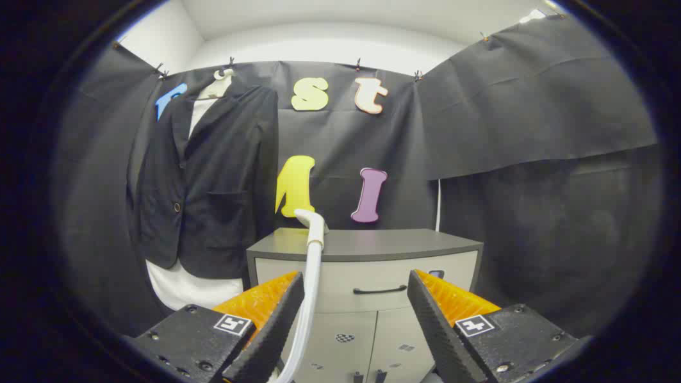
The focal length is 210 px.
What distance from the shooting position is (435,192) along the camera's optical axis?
1003 millimetres

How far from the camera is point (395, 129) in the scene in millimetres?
1029

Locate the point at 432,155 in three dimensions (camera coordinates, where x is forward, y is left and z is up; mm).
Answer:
(948, -454, 206)

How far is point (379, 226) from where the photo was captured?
3.490 feet

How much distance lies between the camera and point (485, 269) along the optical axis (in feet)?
2.088

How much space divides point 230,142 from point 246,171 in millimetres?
110

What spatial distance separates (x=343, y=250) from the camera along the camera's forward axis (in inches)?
16.55

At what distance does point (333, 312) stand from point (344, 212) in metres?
0.677

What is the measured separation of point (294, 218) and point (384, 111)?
0.802 m

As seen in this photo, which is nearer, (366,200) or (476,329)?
(476,329)

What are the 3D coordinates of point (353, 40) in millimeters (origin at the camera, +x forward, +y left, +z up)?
(1081, -56, 1240)

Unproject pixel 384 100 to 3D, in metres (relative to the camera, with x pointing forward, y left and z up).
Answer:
(1.045, -0.238, 0.596)

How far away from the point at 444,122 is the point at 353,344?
3.458 feet

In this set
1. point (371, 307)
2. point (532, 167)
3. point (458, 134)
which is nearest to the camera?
point (371, 307)

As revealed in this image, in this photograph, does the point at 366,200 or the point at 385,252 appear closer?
the point at 385,252

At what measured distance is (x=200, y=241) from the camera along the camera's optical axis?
16.46 inches

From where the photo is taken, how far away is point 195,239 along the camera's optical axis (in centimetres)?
41.6

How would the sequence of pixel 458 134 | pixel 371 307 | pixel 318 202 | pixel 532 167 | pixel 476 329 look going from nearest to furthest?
pixel 476 329 < pixel 371 307 < pixel 532 167 < pixel 458 134 < pixel 318 202

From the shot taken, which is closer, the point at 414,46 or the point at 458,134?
the point at 458,134

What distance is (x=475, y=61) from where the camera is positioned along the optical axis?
0.583m

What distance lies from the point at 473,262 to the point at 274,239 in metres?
0.505

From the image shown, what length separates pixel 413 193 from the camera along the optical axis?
1027mm

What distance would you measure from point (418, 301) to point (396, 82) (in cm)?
130.4
